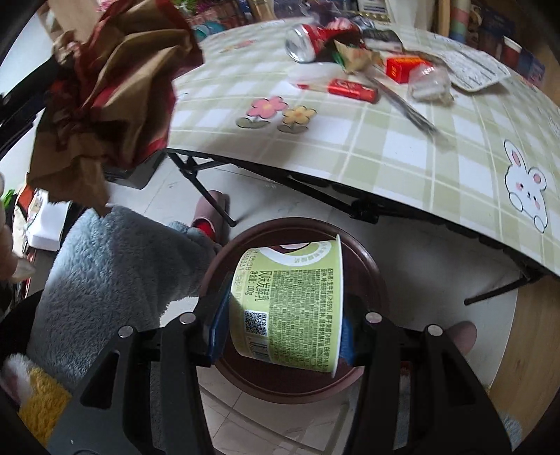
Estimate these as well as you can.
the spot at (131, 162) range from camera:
4.2 inches
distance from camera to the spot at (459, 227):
4.2 inches
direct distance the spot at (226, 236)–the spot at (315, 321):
26.4 inches
